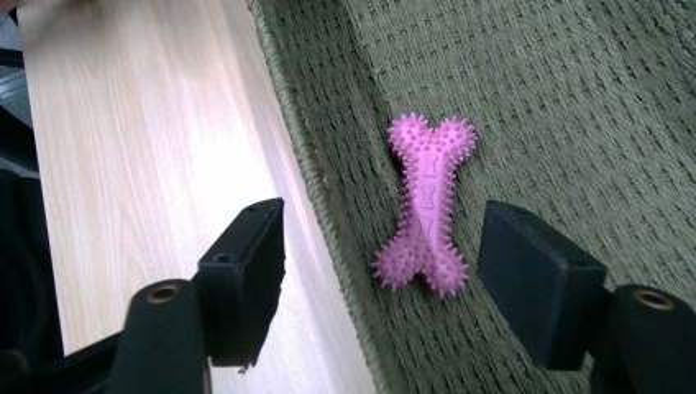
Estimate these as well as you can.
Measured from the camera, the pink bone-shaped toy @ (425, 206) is 22.2cm away.
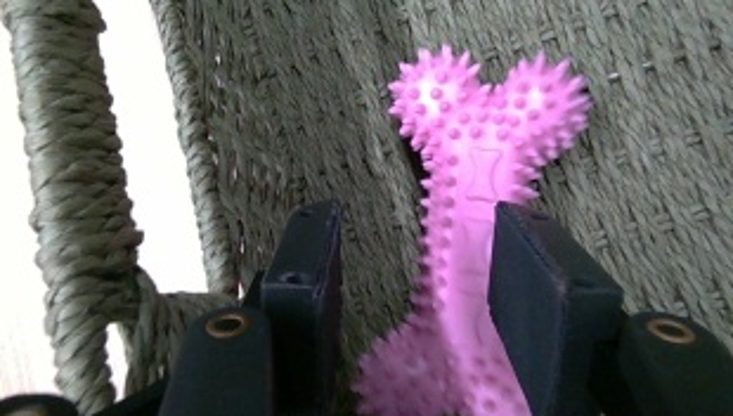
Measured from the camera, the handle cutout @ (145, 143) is 21.6cm away.
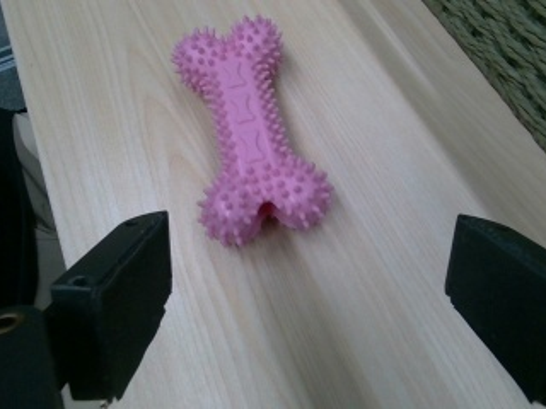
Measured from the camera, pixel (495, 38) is 18.1cm away.
